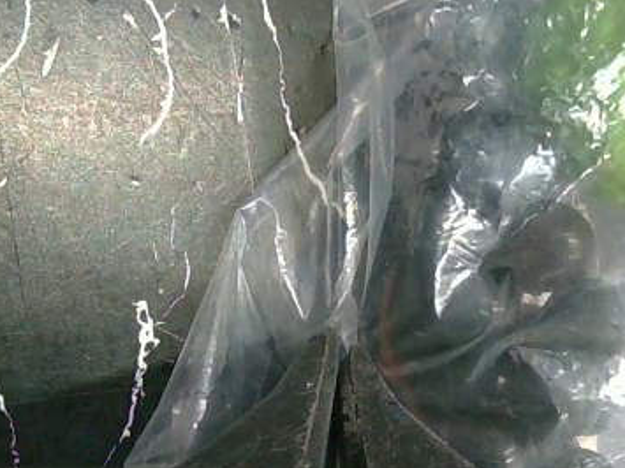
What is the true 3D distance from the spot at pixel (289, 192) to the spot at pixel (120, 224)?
3.7 cm
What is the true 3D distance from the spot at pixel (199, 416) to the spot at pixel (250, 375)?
1.3 cm
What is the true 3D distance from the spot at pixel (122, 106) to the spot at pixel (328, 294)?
5.7 cm
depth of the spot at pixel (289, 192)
15.0 cm
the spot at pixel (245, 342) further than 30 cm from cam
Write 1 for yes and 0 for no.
0
